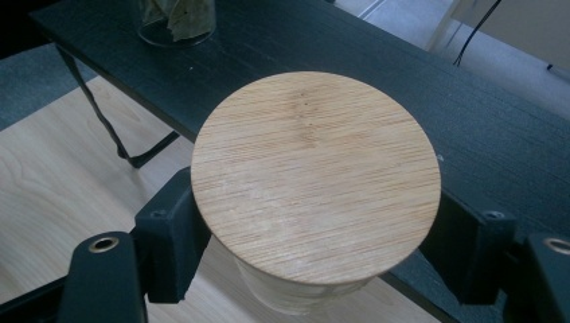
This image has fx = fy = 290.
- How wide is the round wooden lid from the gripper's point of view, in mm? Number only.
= 65
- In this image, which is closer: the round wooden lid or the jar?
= round wooden lid
